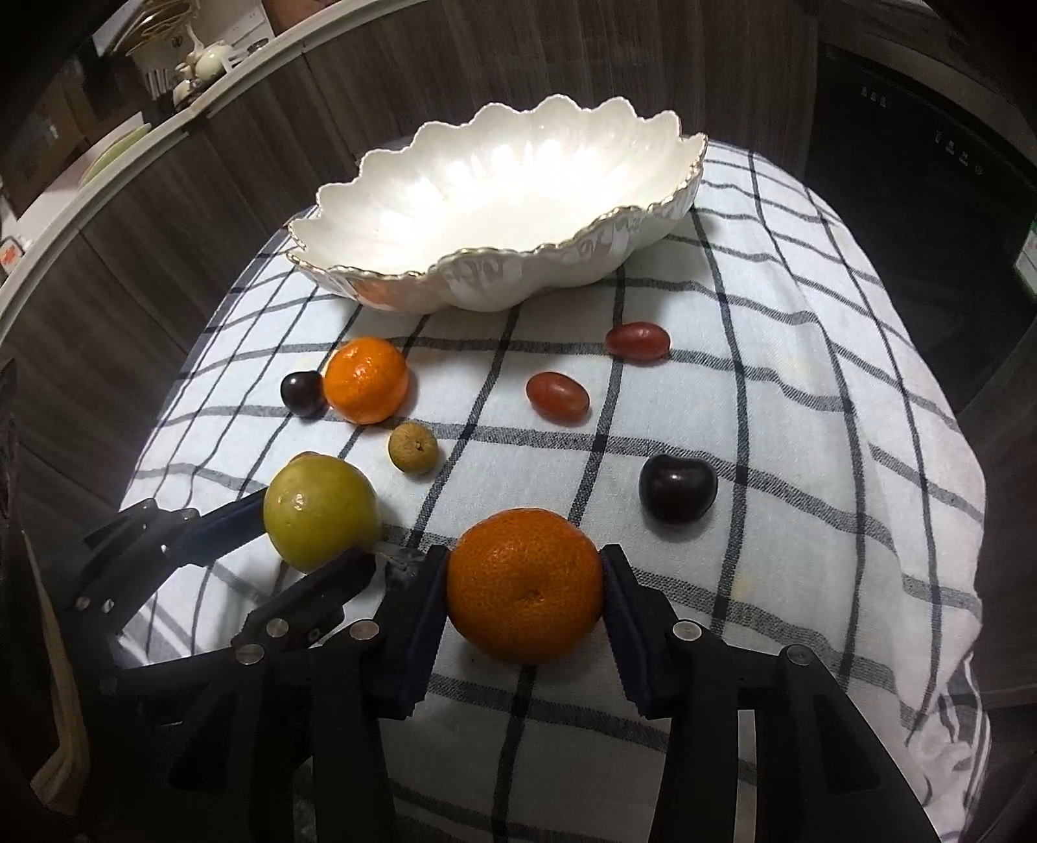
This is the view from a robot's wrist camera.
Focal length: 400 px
To close the gap between the orange near 524,574 and the green fruit near 318,504 by moving only the green fruit near 318,504, which way should the arm slide it in the image, left or right? Answer: right
After rotating the picture half a turn, is the green fruit near 318,504 on the left or right of the orange near 524,574? Answer: right
